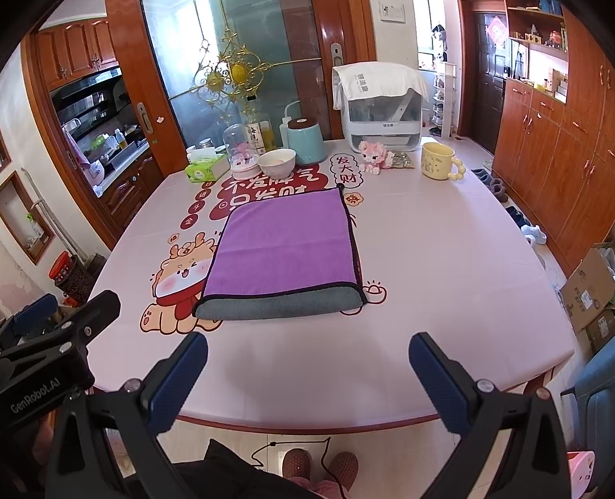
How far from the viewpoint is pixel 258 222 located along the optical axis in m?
0.549

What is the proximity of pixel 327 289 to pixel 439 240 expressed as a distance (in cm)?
25.6

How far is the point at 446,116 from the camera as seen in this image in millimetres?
2397

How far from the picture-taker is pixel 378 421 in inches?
9.73

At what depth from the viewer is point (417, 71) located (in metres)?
0.543

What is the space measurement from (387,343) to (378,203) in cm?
33.5

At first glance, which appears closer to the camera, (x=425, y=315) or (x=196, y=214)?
(x=425, y=315)

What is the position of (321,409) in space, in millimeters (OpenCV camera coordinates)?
(19, 211, 271)

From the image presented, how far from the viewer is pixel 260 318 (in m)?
0.379

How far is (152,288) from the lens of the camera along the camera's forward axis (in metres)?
0.466

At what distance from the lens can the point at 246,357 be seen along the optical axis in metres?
0.336

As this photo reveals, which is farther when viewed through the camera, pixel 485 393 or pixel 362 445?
pixel 362 445

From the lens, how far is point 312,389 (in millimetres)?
292

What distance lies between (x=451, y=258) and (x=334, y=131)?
68.1 centimetres

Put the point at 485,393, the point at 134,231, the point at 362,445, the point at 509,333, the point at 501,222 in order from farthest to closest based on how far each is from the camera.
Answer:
1. the point at 362,445
2. the point at 134,231
3. the point at 501,222
4. the point at 509,333
5. the point at 485,393

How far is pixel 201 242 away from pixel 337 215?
32.5cm

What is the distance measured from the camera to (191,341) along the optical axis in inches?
3.72

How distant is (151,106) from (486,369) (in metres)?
1.279

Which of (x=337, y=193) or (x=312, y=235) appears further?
(x=337, y=193)

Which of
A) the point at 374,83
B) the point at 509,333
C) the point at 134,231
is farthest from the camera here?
the point at 134,231

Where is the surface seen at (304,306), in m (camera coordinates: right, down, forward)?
(-0.004, 0.089, 0.373)

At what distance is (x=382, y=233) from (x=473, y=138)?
3354 millimetres

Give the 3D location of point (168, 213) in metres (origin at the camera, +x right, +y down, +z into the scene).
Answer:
(-0.444, -0.119, 0.678)
